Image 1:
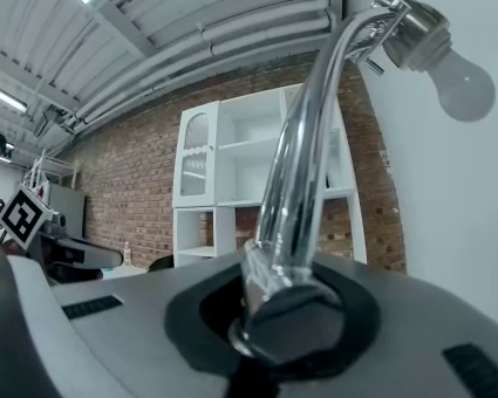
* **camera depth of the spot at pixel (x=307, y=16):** 84.6 centimeters
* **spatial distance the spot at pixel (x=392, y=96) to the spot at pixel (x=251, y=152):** 88.0 centimeters
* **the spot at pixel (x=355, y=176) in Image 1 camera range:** 95.3 centimeters
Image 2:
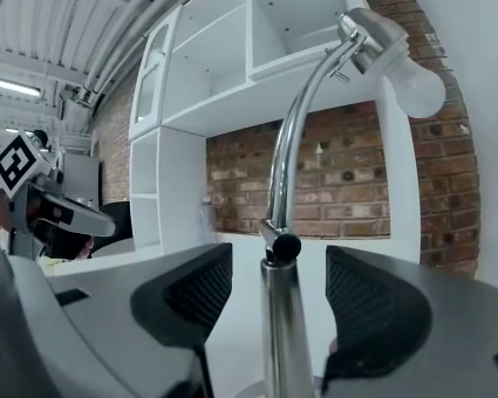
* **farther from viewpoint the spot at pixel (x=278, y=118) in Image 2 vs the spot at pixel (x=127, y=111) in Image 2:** the spot at pixel (x=127, y=111) in Image 2
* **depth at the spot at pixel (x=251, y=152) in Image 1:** 104.9 centimeters
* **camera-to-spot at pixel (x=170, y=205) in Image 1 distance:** 149.0 centimeters
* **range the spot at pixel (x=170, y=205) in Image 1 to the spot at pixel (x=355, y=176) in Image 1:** 143.0 centimeters
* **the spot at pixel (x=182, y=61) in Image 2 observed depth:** 60.5 centimeters
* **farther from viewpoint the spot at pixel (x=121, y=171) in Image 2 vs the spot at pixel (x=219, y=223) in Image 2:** the spot at pixel (x=121, y=171) in Image 2
